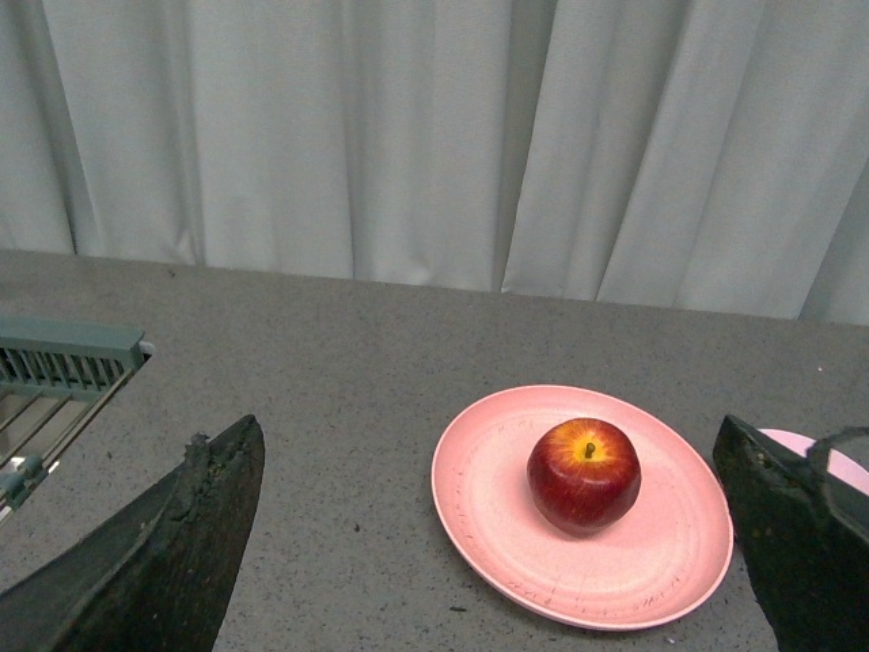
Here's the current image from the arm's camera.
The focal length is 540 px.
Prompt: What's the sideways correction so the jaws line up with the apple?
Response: Should be 0.096 m right.

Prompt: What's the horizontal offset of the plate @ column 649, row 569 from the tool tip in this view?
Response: I'd say 0.146 m right.

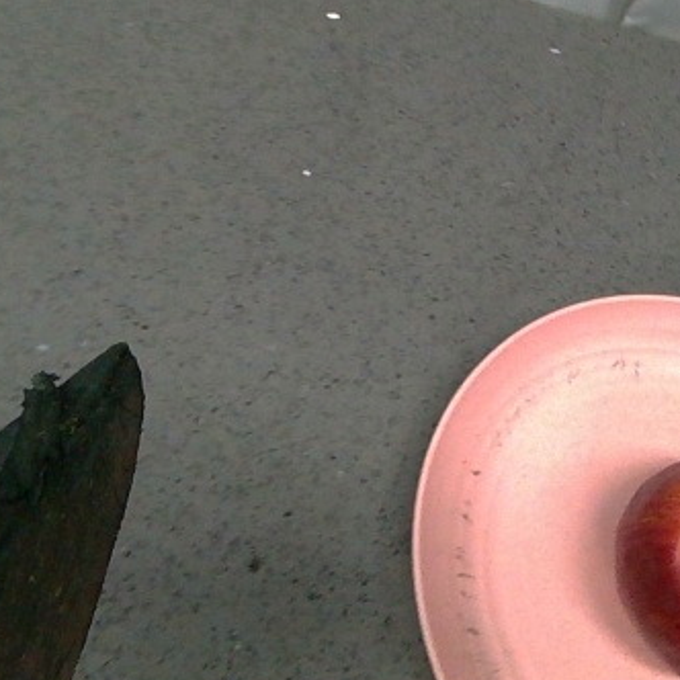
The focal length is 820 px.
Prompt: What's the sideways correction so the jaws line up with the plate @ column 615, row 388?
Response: Should be 0.086 m right.

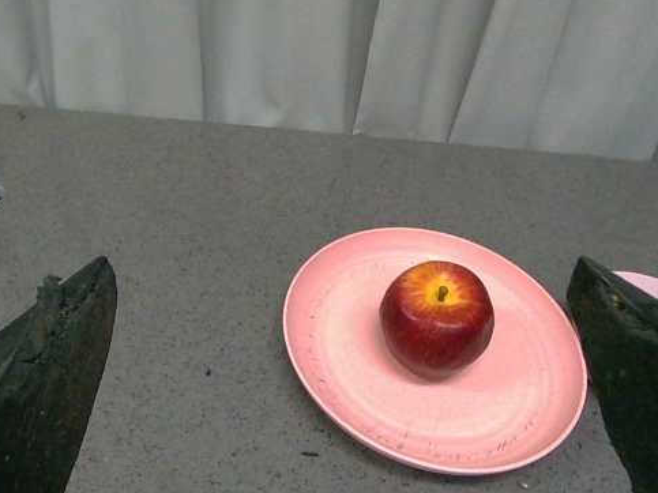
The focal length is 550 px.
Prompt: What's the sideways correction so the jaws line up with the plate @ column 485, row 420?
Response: Should be 0.131 m right.

